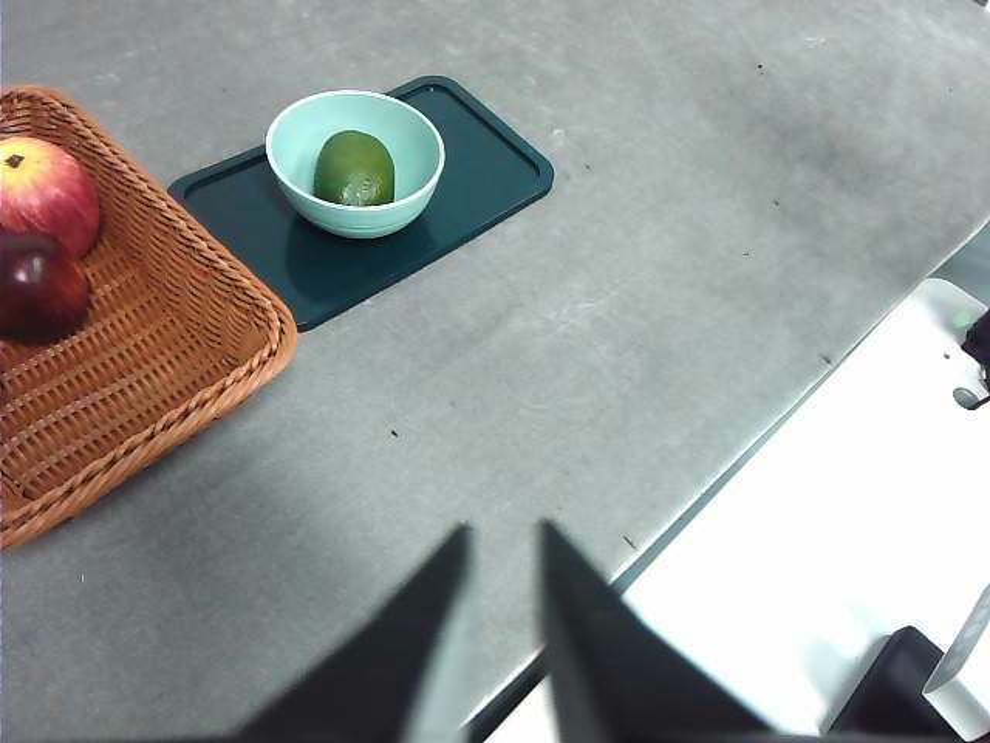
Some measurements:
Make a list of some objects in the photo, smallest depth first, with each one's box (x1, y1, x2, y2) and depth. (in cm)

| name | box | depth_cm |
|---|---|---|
| red apple | [0, 232, 88, 344] | 39.4 |
| red apple | [0, 136, 99, 257] | 41.2 |
| brown wicker basket | [0, 87, 297, 548] | 44.4 |
| green avocado | [314, 130, 394, 206] | 49.4 |
| light green bowl | [266, 90, 446, 238] | 50.4 |
| dark green tray | [169, 76, 554, 331] | 57.4 |

